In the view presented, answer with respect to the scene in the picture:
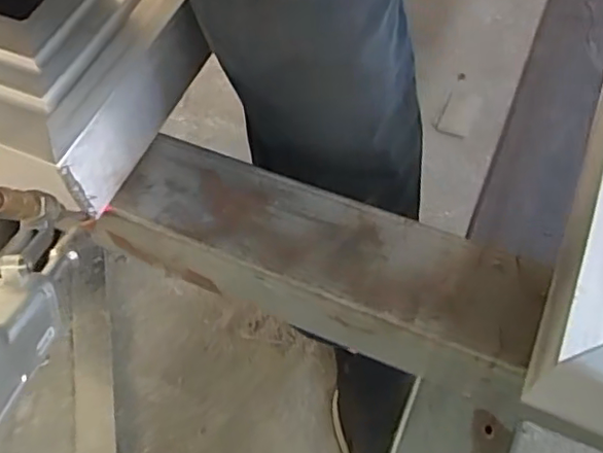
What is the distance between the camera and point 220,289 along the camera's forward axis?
18.76 inches

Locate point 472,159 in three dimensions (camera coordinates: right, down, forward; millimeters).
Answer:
(290, -114, 1042)

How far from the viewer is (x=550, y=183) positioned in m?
0.54

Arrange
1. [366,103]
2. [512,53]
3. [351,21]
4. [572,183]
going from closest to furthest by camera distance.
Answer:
[351,21] → [366,103] → [572,183] → [512,53]

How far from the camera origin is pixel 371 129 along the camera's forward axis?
442 millimetres

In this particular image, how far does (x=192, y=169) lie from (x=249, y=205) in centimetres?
5.7

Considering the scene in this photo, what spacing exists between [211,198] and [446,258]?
174 mm

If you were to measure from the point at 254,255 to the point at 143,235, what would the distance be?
92 millimetres

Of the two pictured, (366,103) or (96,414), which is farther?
(96,414)

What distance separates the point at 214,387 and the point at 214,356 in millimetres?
41

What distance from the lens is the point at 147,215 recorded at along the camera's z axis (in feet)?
1.45

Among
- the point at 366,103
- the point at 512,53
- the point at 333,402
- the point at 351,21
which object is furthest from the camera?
the point at 512,53

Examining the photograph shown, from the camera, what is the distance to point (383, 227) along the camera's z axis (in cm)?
43.3

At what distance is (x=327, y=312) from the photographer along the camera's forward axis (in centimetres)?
42.5

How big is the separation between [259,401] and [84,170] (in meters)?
0.48

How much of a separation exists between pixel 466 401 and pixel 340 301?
0.420 feet

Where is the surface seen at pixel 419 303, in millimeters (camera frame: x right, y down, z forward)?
(78, 51, 408)

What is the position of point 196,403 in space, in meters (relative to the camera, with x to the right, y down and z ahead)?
(-0.138, 0.231, 0.806)

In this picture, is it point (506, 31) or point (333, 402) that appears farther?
point (506, 31)

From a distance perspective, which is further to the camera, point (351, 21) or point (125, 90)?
point (125, 90)

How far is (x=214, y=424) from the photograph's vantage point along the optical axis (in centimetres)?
79.0

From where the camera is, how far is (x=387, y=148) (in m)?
0.47

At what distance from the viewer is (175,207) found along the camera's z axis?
446mm
